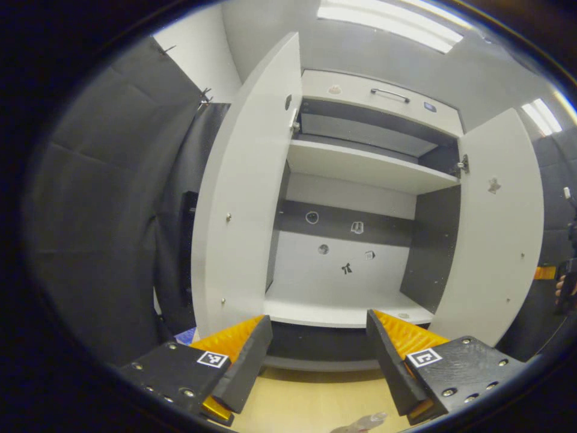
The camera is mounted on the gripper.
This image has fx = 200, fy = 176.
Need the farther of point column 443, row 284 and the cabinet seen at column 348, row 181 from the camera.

The cabinet seen at column 348, row 181.

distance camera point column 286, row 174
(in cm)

About 58.2 centimetres.

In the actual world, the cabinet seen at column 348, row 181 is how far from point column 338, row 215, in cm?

About 15.3 centimetres.

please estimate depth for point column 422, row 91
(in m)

About 0.394 metres.

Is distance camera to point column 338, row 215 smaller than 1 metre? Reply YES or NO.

YES.

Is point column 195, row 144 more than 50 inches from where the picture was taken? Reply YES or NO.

NO.

